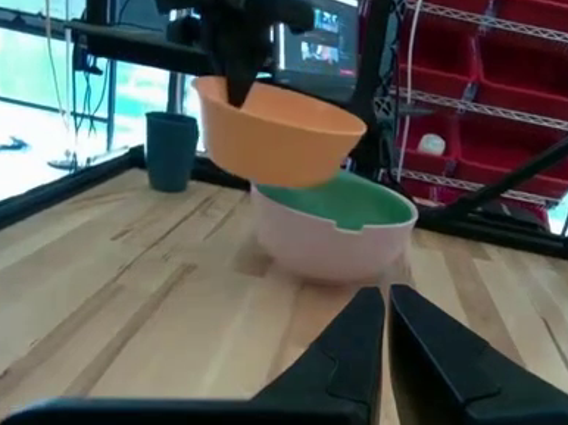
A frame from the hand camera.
From the fingertips, the distance to the orange bowl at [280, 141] comes to 317 mm.
